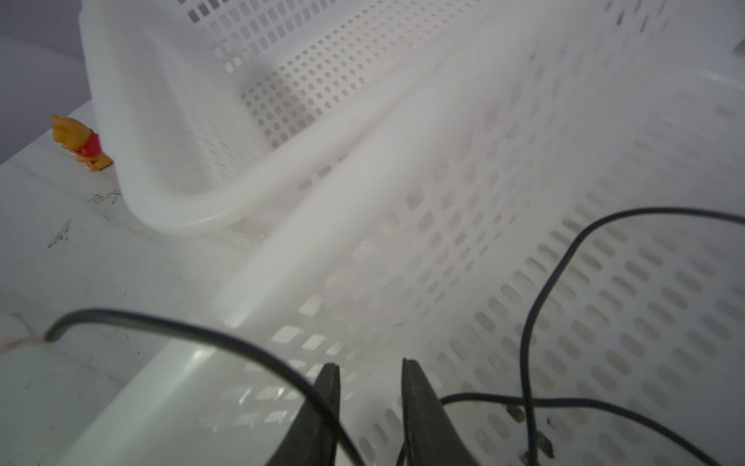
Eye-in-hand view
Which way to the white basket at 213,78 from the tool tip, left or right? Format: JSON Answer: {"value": "left"}
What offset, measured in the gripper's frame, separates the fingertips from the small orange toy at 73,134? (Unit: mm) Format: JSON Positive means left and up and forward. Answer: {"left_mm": 270, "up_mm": 49, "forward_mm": 193}
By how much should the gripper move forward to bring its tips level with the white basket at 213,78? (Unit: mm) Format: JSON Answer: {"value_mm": 214}
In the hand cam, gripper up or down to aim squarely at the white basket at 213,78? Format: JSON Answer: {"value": "up"}
